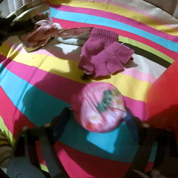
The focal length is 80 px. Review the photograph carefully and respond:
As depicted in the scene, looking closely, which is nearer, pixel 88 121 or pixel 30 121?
pixel 88 121

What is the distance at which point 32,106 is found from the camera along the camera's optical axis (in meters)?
0.135

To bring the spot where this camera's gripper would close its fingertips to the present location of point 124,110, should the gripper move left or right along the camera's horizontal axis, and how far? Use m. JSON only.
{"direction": "right", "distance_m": 0.033}

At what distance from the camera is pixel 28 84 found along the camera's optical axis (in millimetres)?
160

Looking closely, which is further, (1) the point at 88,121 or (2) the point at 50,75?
(2) the point at 50,75

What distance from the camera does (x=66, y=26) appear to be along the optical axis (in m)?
0.286

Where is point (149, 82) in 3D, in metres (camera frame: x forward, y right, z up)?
(0.142, 0.123, 0.012)

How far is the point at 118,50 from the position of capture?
142 mm

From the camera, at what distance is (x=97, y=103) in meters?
0.103

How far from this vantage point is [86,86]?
0.121 metres

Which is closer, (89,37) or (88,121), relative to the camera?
(88,121)

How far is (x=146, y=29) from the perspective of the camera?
0.801 feet

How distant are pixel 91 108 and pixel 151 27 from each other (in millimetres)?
444

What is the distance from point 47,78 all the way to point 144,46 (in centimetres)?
29.6

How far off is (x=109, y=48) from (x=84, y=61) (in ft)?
0.188

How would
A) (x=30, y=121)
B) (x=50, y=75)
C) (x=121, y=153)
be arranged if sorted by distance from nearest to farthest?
1. (x=121, y=153)
2. (x=30, y=121)
3. (x=50, y=75)

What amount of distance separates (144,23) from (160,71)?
0.286 metres

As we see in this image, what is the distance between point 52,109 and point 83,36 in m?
0.187

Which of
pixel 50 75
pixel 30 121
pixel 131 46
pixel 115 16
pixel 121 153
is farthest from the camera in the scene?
pixel 115 16

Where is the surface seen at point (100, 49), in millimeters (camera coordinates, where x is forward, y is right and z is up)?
(167, 24, 85)

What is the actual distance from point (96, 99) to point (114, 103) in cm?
2.4

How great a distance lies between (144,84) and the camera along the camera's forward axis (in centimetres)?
14.0

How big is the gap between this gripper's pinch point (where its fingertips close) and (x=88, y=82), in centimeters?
4.9

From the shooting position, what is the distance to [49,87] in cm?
15.2

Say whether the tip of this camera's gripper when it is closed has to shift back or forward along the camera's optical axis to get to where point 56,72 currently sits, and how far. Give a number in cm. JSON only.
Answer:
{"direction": "forward", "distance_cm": 3.8}

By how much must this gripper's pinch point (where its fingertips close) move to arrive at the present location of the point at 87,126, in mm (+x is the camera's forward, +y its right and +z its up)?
(-32, -15, -16)

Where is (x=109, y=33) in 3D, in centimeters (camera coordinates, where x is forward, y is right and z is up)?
(17.1, 4.9, 13.9)
